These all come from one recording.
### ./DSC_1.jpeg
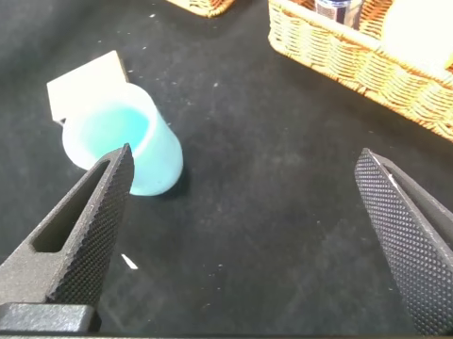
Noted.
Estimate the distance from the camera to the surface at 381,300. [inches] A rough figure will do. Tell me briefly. 9 inches.
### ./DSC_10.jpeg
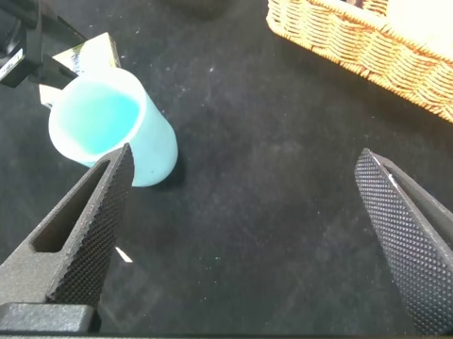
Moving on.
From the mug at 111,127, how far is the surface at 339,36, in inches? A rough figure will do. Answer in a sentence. It comes to 9 inches.
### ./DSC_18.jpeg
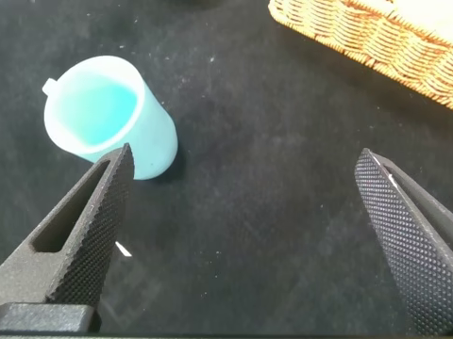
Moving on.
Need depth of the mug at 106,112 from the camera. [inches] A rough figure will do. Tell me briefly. Maybe 10 inches.
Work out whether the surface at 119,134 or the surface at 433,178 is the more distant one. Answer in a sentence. It would be the surface at 433,178.
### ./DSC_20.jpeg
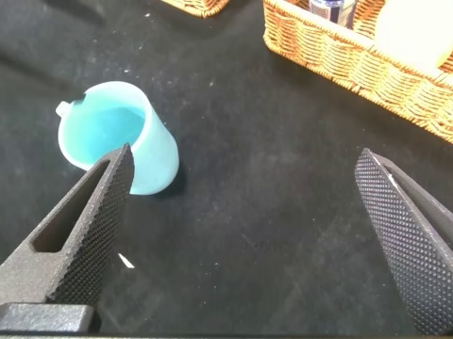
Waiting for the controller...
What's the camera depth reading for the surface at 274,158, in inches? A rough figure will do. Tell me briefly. 12 inches from the camera.
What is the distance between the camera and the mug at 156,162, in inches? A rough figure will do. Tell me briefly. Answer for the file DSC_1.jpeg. Close to 10 inches.
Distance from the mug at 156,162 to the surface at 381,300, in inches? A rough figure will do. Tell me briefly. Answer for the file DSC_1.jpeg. Around 8 inches.
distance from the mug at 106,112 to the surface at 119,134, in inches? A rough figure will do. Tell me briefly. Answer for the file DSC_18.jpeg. 3 inches
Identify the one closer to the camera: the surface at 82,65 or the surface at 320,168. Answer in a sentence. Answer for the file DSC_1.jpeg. The surface at 320,168 is the nearer one.
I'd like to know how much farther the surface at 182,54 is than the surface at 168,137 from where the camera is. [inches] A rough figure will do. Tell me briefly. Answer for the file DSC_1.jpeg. About 4 inches.
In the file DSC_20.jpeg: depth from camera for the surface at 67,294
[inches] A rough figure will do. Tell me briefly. Looks like 3 inches.
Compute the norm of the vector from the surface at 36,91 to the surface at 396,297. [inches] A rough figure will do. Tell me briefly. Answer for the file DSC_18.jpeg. Just about 17 inches.
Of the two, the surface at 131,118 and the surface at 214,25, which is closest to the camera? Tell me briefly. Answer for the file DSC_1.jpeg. Going with the surface at 131,118.
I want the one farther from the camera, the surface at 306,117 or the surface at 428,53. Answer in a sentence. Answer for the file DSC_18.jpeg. I think the surface at 306,117.
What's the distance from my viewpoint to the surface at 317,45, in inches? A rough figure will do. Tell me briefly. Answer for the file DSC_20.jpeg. 12 inches, roughly.
